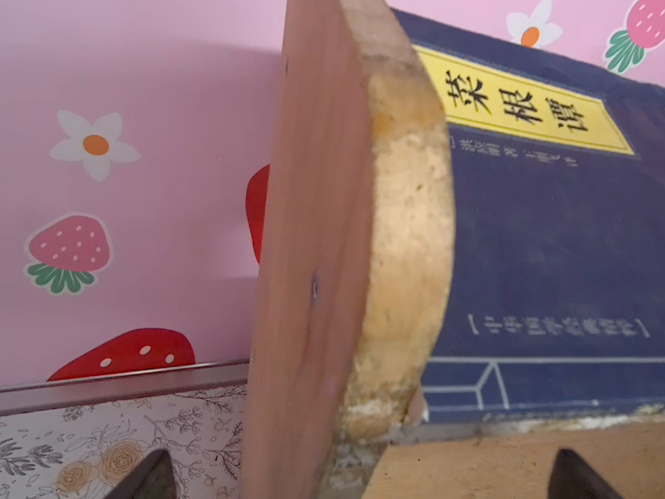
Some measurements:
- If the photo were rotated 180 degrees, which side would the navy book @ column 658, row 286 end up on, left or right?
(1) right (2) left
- 2
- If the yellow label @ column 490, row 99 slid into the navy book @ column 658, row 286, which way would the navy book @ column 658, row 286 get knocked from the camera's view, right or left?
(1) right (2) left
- 1
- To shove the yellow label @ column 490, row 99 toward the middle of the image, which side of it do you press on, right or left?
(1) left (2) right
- 2
